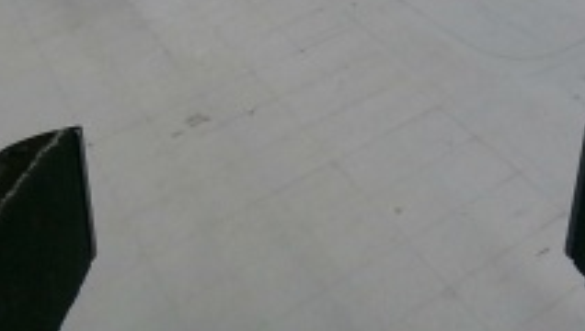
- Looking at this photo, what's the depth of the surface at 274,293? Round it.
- roughly 18 cm
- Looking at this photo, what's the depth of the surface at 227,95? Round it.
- roughly 24 cm
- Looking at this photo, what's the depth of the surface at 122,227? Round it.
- roughly 20 cm
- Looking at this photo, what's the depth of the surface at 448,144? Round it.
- roughly 21 cm
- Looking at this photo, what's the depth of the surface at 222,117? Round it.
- roughly 23 cm
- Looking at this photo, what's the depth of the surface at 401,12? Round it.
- roughly 27 cm
